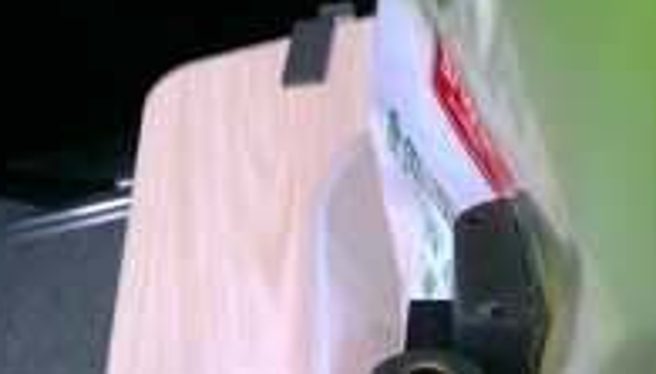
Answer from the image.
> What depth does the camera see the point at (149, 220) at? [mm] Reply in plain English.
The point at (149, 220) has a depth from the camera of 340 mm.
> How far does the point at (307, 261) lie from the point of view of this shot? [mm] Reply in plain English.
The depth at the point at (307, 261) is 300 mm.
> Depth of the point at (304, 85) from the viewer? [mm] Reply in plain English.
The point at (304, 85) is at a depth of 363 mm.
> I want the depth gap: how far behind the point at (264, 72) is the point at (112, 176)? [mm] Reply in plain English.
The offset in depth of the point at (112, 176) relative to the point at (264, 72) is 951 mm.
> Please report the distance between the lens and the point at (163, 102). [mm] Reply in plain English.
The depth at the point at (163, 102) is 388 mm.
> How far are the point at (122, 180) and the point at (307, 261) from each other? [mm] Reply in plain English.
The straight-line distance between the point at (122, 180) and the point at (307, 261) is 1075 mm.
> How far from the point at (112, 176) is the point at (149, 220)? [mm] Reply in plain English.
The point at (149, 220) and the point at (112, 176) sit about 1029 mm from each other.
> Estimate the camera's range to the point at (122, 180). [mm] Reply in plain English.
The range from the camera to the point at (122, 180) is 1321 mm.
